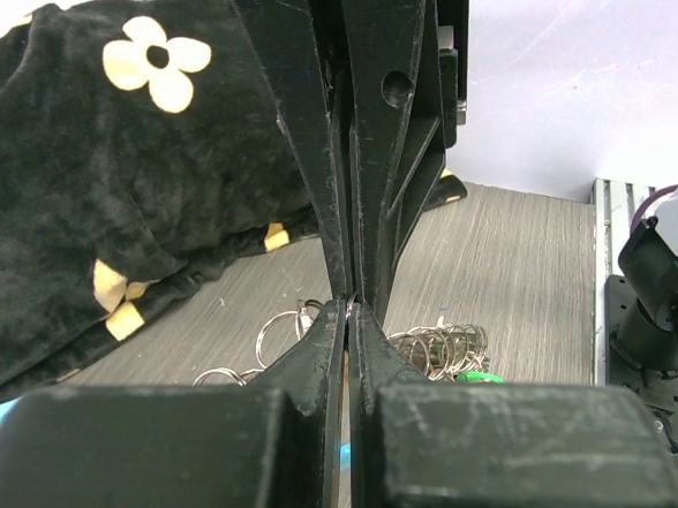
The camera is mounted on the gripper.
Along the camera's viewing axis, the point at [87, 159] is 41.2 centimetres out.
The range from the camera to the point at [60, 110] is 40.6 centimetres.
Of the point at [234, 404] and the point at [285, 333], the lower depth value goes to the point at [234, 404].
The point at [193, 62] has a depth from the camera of 46.1 centimetres.
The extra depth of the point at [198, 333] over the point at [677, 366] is 9.6 centimetres.
